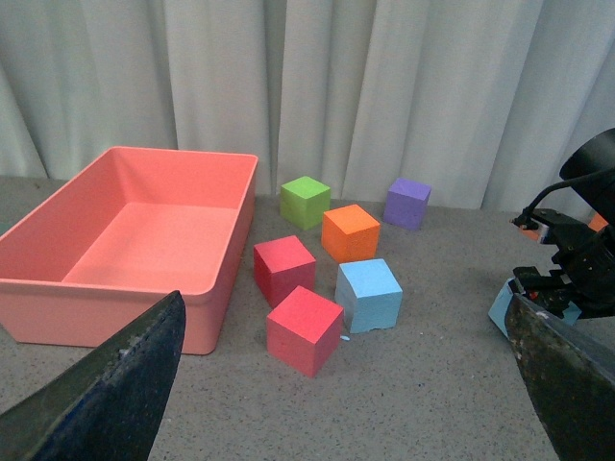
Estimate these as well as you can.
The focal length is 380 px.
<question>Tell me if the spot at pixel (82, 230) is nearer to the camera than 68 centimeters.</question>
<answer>yes</answer>
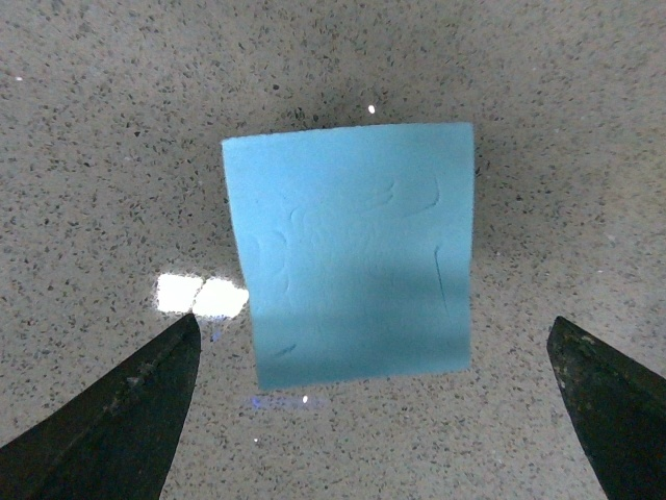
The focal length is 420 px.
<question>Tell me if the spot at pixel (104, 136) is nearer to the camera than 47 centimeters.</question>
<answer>yes</answer>
